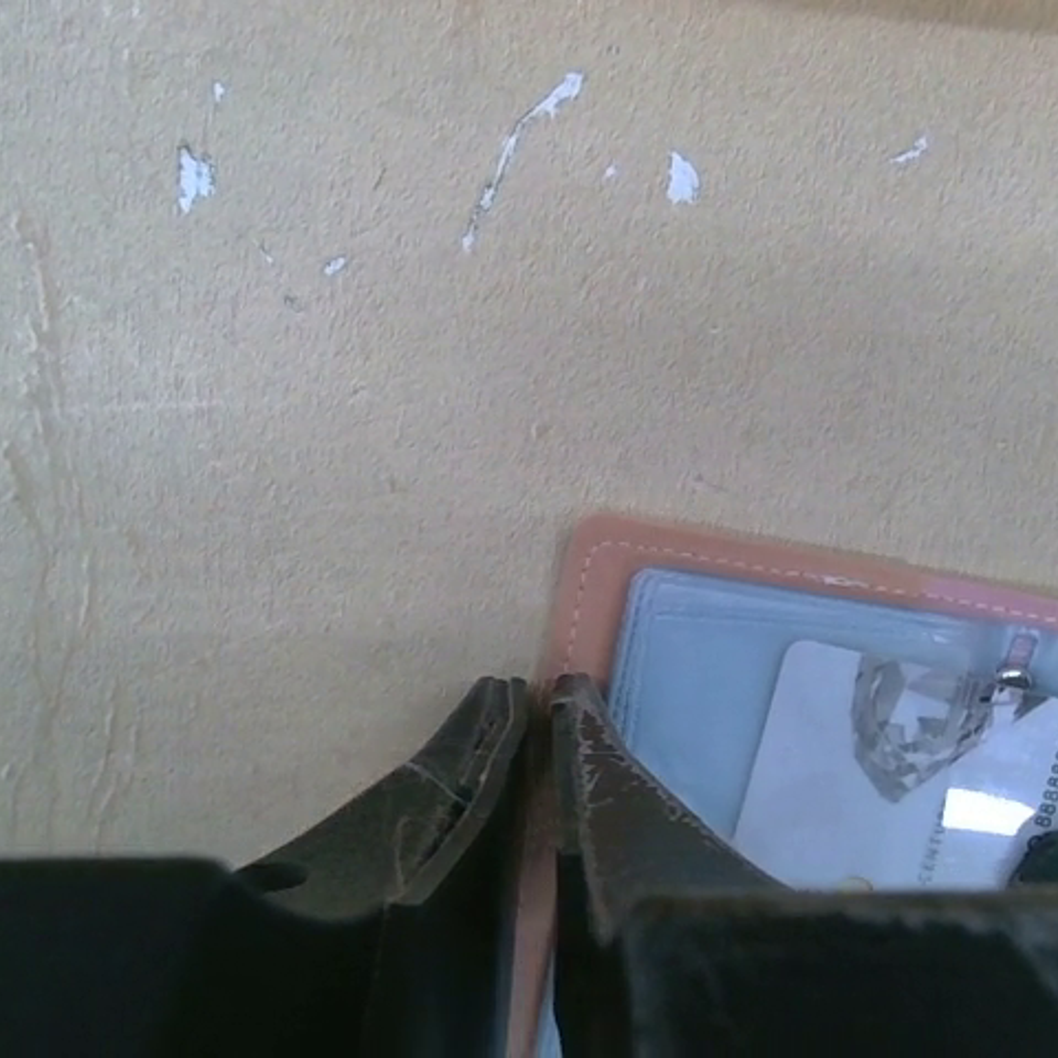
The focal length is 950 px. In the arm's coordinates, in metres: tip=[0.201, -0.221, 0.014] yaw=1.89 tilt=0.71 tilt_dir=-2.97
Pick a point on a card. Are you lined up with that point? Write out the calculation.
Card: pixel (926, 761)
Where the gripper would land if it went straight down: (535, 689)
Gap right in the image ≈ 0.065 m
Gap up in the image ≈ -0.012 m
Image right, in the arm's axes = (cos(yaw), sin(yaw)) = (cos(1.89), sin(1.89)) = (-0.314, 0.949)
Image up, in the arm's axes = (-sin(yaw), cos(yaw)) = (-0.949, -0.314)
Move = gap right × image right + gap up × image up = 0.065 × (-0.314, 0.949) + (-0.012) × (-0.949, -0.314) = (-0.009, 0.065) m
Target = tip + move = (0.201, -0.221) + (-0.009, 0.065) = (0.192, -0.156) m
Length of the move = √((-0.009)² + 0.065²) = 0.066 m
Lined up (within 0.02 m)? 0.066 ≥ 0.02, so no
